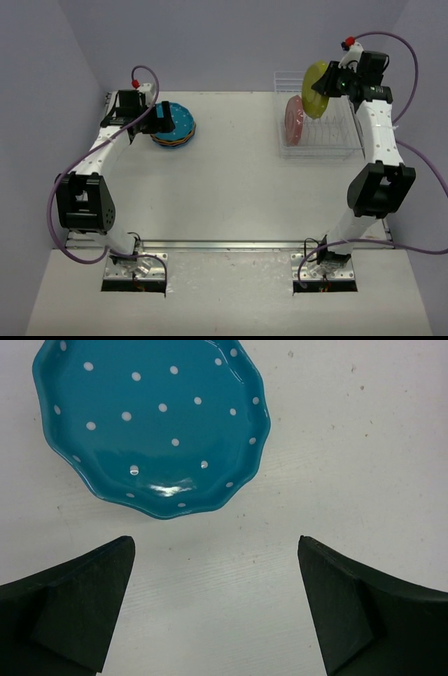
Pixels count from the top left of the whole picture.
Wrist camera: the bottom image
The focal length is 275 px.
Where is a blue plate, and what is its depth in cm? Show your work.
Position in the image: (150, 420)
Edges: (43, 429), (269, 429)
Size in pixels = 269 - 43 = 226 px
Actual size ≈ 18.9 cm
Distance = focal length * actual size / size in pixels = 275 * 18.9 / 226 = 23.0 cm
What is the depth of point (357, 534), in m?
0.362
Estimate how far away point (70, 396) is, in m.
0.208
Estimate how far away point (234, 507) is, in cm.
32.3
